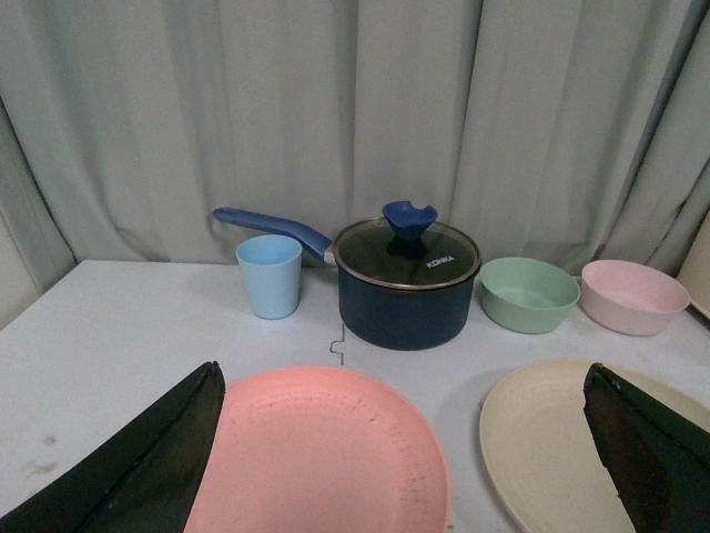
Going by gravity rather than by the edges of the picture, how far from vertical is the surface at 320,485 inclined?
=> 87°.
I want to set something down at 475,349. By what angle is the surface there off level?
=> 0°.
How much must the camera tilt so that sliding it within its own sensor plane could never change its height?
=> 60°.
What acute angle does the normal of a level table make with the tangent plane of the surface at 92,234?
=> 14°.
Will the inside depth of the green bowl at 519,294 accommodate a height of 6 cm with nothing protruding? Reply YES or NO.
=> NO.
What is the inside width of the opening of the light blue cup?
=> 7 cm.
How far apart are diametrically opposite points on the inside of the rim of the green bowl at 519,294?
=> 11 cm.
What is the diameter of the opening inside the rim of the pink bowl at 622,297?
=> 12 cm.
